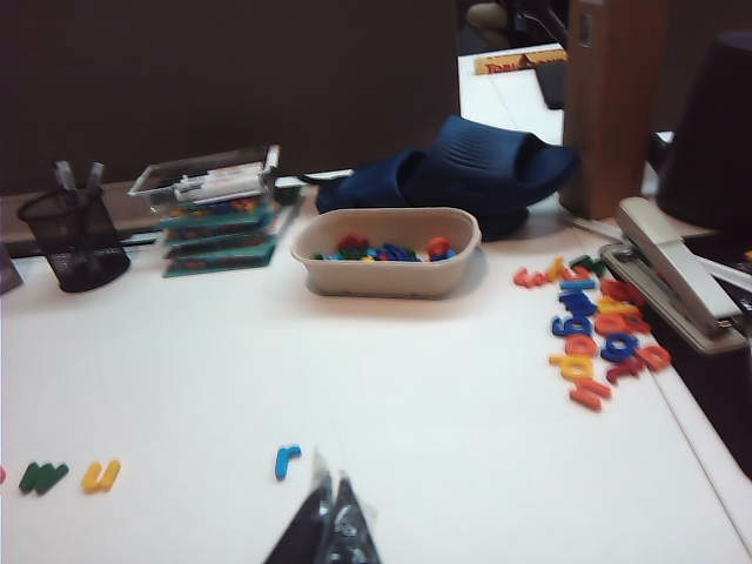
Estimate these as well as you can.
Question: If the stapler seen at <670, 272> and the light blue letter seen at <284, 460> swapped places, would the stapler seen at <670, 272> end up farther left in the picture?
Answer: yes

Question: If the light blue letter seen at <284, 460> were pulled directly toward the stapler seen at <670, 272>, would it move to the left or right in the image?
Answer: right

